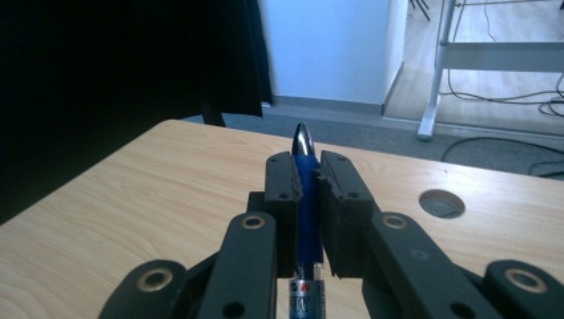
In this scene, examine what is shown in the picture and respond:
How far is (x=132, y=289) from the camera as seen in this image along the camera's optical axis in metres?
0.05

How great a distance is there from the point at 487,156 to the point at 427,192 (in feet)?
4.26

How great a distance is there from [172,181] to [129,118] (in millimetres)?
931

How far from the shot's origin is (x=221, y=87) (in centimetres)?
152.6

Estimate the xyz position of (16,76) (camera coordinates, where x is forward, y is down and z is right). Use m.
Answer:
(0.870, -0.251, -0.802)

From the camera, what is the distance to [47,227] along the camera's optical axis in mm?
402

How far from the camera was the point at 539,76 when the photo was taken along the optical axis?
196.3cm

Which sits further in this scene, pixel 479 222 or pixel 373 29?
pixel 373 29

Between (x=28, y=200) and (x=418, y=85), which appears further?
(x=418, y=85)

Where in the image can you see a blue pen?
[306,200]

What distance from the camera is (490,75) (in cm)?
207.5

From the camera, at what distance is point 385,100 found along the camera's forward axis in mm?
1822

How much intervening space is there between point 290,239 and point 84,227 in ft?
1.38

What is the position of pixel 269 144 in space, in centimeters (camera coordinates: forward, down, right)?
(50.6, -2.6, -2.1)

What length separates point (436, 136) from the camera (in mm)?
1570

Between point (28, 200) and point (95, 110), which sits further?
point (95, 110)

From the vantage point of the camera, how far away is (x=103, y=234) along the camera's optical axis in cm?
37.6

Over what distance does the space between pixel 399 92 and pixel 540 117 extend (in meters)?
0.79
